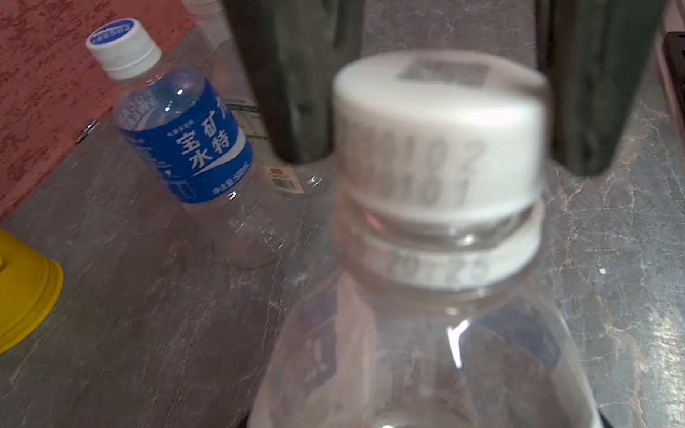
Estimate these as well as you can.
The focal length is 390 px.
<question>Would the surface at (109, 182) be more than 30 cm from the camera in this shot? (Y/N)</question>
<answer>Y.</answer>
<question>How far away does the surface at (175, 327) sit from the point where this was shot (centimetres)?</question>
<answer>38.1 cm.</answer>
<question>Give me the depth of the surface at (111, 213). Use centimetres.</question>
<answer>49.0 cm.</answer>
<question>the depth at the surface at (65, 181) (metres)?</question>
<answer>0.544 m.</answer>
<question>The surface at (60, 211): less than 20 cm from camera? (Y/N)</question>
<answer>N.</answer>
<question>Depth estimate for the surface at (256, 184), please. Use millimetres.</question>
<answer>338 mm.</answer>
